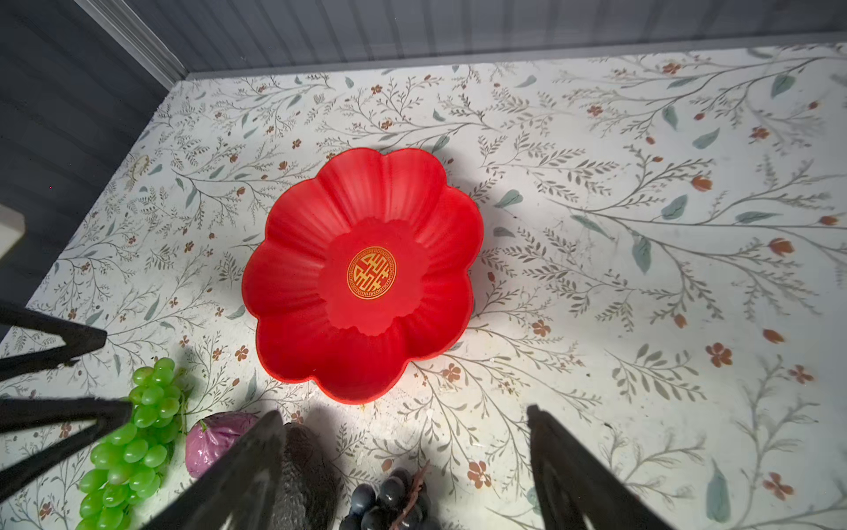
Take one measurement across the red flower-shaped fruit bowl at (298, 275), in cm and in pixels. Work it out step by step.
Physical span ≈ 24.5 cm
Edge pixels: (256, 349), (469, 197)
Span in pixels = √((469 - 256)² + (349 - 197)²) = 262 px
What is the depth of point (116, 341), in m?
0.405
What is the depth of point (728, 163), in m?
0.282
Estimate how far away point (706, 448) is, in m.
0.213
